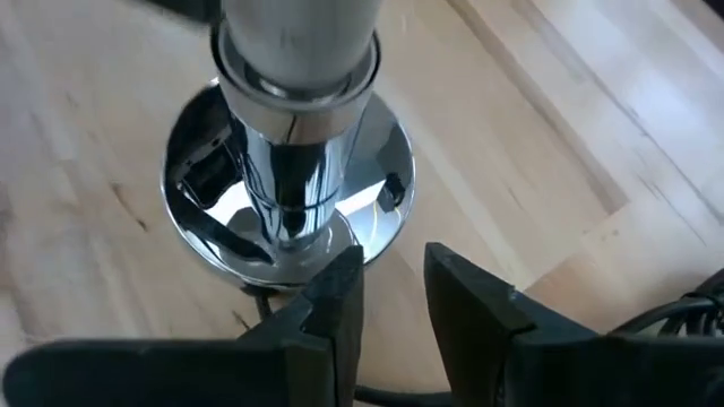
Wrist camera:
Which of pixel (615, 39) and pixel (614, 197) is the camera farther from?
Pixel (615, 39)
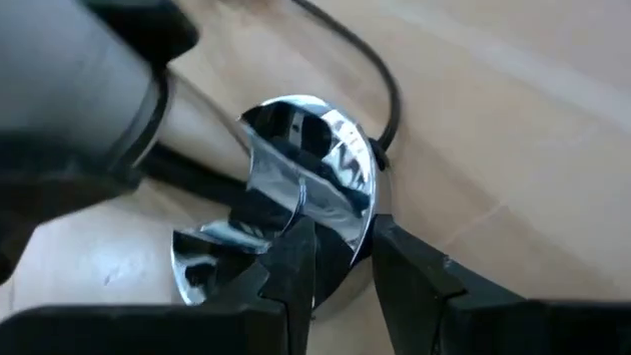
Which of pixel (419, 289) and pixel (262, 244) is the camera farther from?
Pixel (262, 244)
